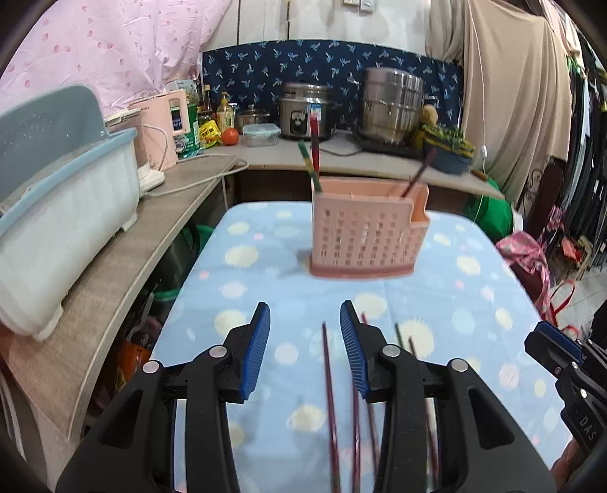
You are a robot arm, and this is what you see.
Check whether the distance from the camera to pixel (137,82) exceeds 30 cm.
yes
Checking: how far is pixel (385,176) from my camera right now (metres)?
0.706 m
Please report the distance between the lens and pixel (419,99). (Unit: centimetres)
73.1 cm
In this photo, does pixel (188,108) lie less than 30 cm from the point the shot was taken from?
no
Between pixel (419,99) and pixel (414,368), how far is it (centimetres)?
102.0 cm
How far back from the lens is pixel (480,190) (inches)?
27.9 in
